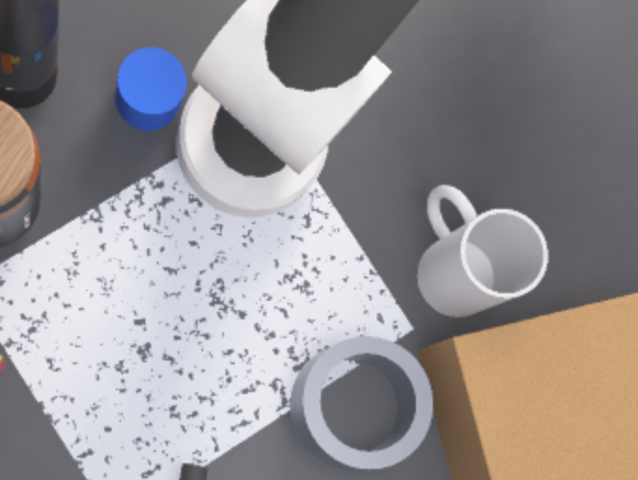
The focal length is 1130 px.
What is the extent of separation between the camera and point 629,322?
2.952ft

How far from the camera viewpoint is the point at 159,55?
901 millimetres

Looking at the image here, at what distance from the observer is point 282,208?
926 millimetres

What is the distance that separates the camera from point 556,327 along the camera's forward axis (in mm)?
885

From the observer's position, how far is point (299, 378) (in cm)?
89.9

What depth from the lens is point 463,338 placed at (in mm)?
866

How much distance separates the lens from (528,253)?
0.90m

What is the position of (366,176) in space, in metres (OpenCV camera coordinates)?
(0.038, -0.052, 0.965)

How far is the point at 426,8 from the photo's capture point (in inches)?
39.76
